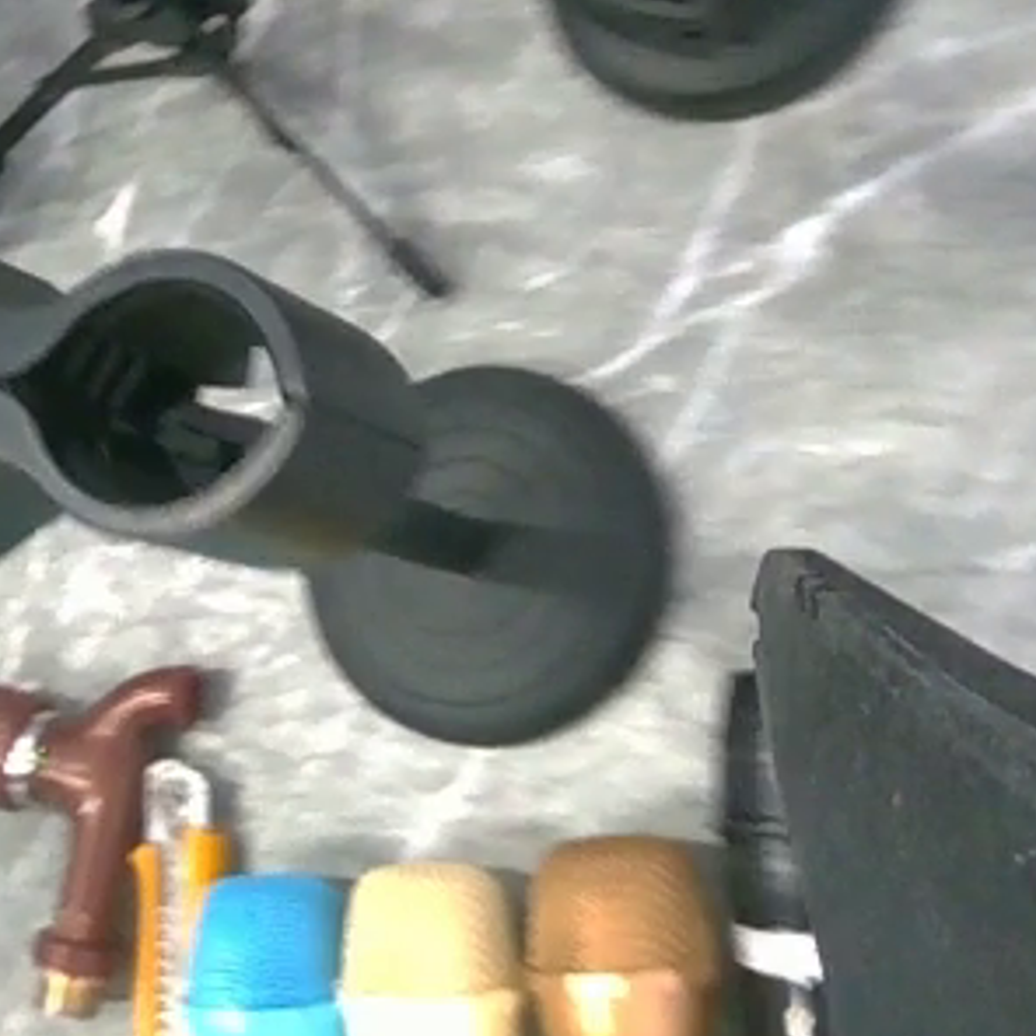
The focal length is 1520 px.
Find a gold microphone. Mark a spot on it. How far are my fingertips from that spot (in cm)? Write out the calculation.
Where the fingertips would meet: at (297, 572), depth: about 14.9 cm
Gold microphone: at (621, 957), depth: about 36.3 cm
Forward = object depth - fingertip depth = 36.3 - 14.9 = 21.4 cm
Right of the fingertips: about 6.9 cm
Down from the fingertips: about 11.9 cm
Distance = sqrt(forward^2 + right^2 + down^2) = sqrt(21.4^2 + 6.9^2 + 11.9^2) = 25.4 cm
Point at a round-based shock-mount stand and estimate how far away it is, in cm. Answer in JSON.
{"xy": [456, 502], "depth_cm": 43.4}
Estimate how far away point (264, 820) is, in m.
0.457
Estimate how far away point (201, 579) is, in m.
0.484
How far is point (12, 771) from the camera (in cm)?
46.1
